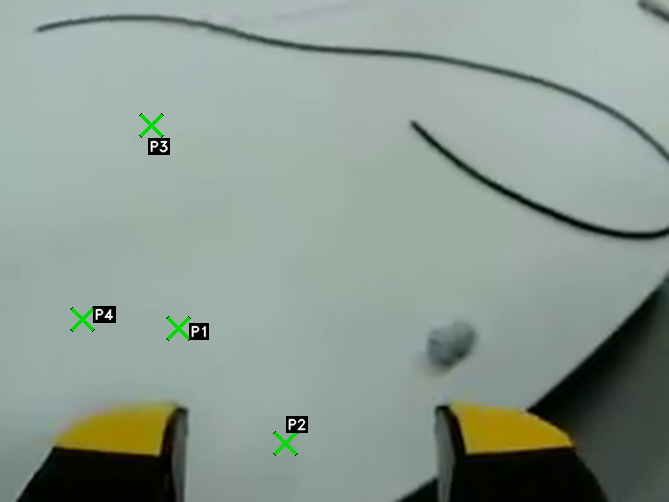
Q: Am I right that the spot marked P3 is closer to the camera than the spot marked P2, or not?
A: no
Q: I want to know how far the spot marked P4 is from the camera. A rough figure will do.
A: 0.32 metres
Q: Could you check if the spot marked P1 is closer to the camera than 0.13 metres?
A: no
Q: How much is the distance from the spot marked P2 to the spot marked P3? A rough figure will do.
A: 0.33 metres
